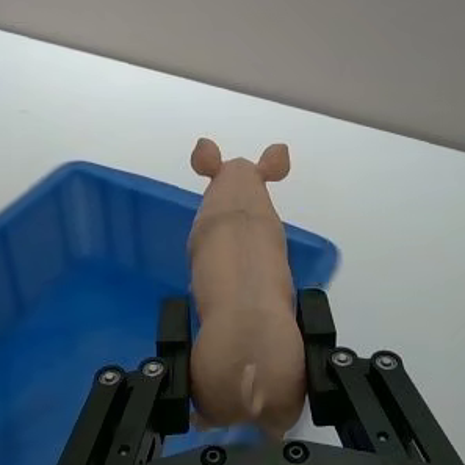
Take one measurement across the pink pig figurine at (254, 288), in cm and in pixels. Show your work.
Real span: about 2.6 cm
Edge pixels: (191, 290), (292, 288)
Span in the image = sqrt((292 - 191)^2 + (290 - 288)^2) = 101 px
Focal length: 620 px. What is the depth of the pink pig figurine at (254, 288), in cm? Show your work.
Distance = focal length * real span / span in the image = 620 * 2.6 / 101 = 16.0 cm
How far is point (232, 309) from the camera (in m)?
0.149
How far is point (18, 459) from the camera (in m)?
0.289
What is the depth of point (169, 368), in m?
0.142
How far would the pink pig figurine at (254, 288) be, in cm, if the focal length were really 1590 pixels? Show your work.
Distance = focal length * real span / span in the image = 1590 * 2.6 / 101 = 40.9 cm
